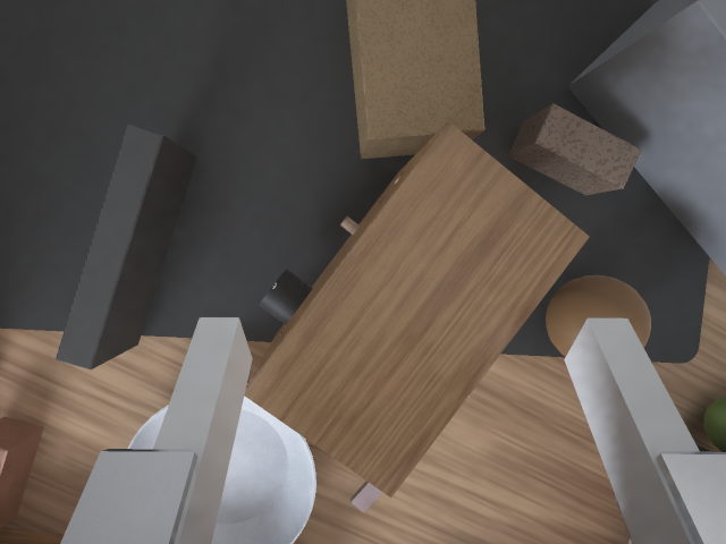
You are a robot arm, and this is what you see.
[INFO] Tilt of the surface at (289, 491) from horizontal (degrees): 36°
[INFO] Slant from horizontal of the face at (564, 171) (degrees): 90°
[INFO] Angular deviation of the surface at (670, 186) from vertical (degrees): 0°
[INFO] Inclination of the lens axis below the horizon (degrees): 84°
